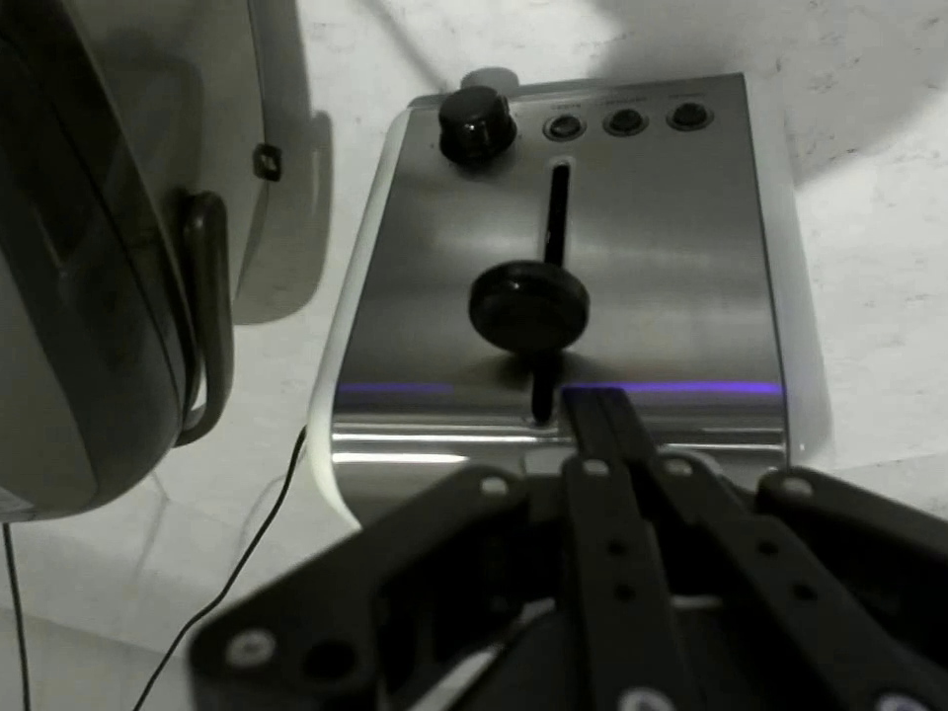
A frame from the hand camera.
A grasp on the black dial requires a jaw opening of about 2.7 centimeters.
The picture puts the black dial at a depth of 25.8 centimeters.
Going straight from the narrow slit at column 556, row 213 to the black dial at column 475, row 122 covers 4.4 centimeters.
